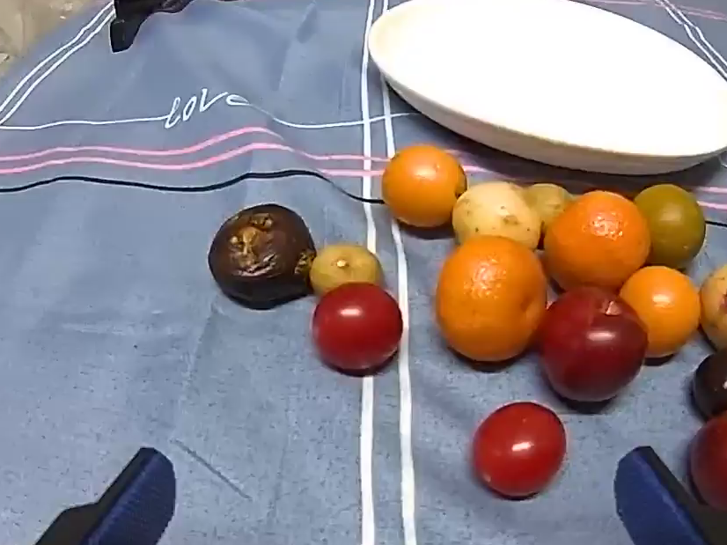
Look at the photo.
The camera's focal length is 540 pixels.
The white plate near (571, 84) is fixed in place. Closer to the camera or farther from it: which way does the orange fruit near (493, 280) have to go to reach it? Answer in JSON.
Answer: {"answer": "farther"}
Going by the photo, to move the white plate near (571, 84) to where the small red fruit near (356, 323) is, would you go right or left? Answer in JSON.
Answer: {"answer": "left"}
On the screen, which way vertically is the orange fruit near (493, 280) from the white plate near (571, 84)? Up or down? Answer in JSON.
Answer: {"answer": "down"}
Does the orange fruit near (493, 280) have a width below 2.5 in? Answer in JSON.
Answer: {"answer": true}
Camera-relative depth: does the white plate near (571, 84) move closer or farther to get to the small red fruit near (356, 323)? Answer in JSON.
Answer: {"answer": "closer"}
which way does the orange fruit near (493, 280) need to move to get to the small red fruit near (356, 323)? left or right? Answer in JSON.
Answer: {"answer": "left"}
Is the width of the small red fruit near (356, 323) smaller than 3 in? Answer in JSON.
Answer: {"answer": true}
